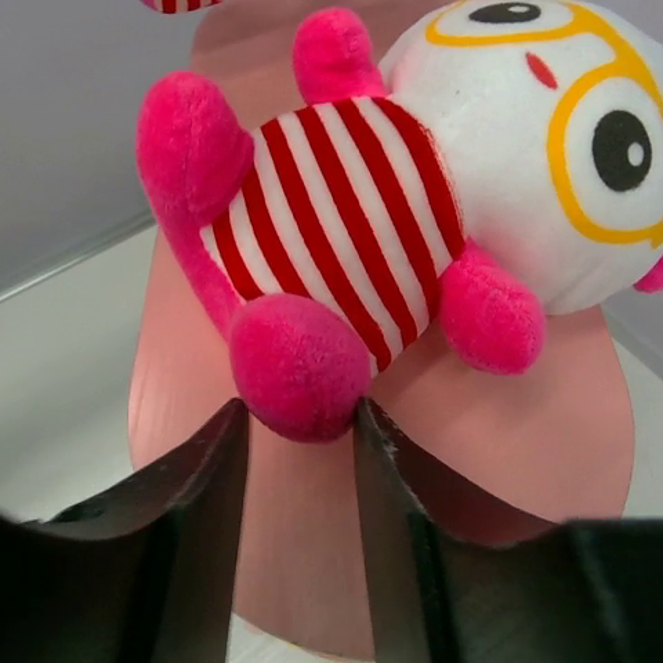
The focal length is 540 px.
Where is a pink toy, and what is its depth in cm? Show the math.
Position in the image: (352, 224)
Endpoints: (193, 288), (640, 99)
Apparent size = sqrt((640 - 193)^2 + (288 - 99)^2) = 485 px
Real size: about 12.7 cm
Distance from the camera = focal length * real size / apparent size = 540 * 12.7 / 485 = 14.1 cm
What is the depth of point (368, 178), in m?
0.137
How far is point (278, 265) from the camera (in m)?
0.137
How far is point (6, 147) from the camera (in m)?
0.614
